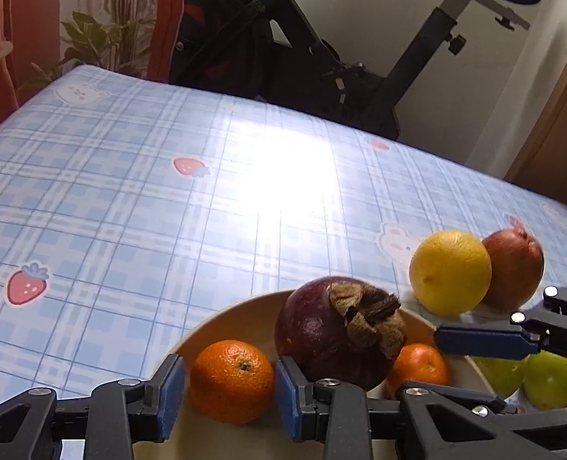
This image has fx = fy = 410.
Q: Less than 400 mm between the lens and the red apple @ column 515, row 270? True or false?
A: true
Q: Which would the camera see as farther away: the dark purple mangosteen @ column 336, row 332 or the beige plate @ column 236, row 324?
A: the beige plate
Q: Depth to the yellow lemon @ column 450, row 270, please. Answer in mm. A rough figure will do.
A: 236 mm
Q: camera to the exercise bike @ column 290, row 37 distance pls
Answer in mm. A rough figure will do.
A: 984 mm
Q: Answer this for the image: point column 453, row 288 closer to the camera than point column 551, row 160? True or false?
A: true
